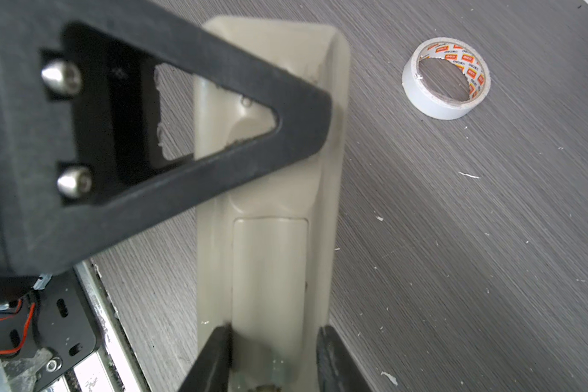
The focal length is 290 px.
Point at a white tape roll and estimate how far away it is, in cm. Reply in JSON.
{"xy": [446, 49], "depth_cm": 35.4}
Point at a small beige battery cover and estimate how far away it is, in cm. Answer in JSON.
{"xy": [266, 227], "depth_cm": 8.9}
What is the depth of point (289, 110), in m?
0.08
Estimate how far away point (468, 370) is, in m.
0.26
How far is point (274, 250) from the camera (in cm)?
9.0
